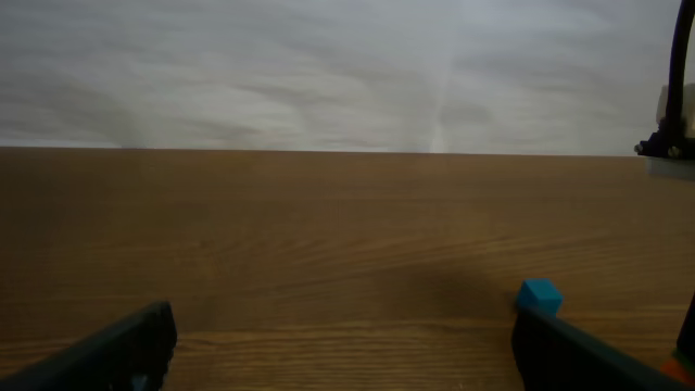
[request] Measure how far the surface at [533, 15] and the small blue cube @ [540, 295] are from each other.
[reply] 46.7 cm
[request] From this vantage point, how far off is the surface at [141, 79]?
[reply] 53.5 cm
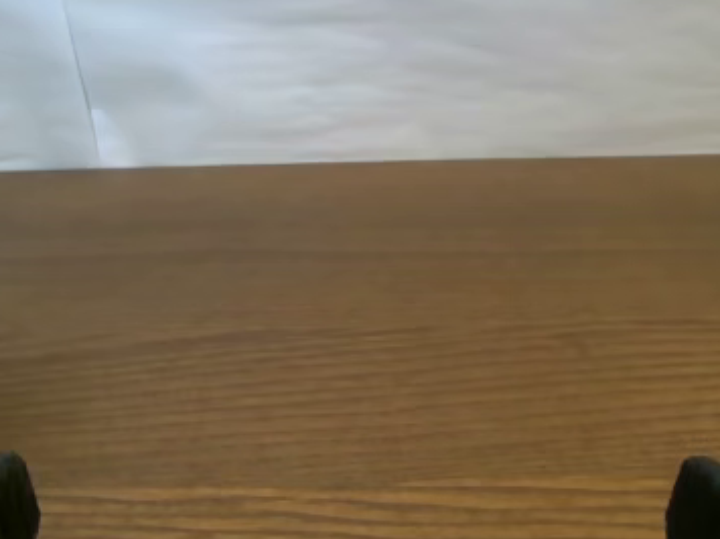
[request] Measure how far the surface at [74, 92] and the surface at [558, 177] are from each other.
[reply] 44.0 cm
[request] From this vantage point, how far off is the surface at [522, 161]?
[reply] 63.0 cm
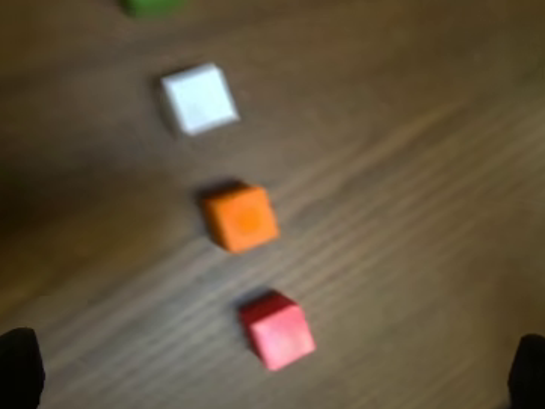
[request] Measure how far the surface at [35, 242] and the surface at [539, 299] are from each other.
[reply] 31.3 cm
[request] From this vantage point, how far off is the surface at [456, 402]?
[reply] 31.3 cm
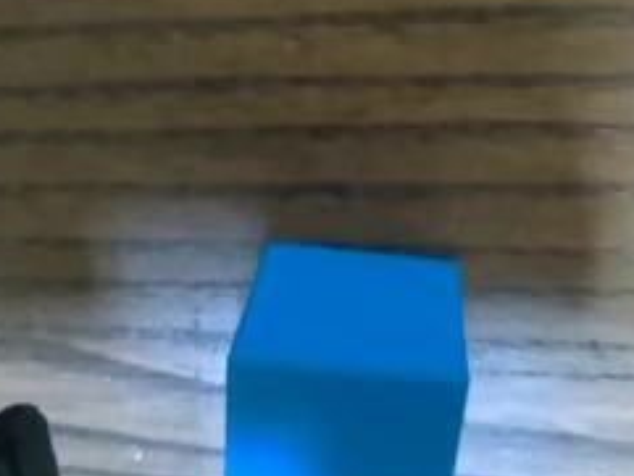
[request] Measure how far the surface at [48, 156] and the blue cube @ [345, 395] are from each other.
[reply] 5.0 cm
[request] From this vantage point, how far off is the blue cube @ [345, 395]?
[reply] 9.4 cm
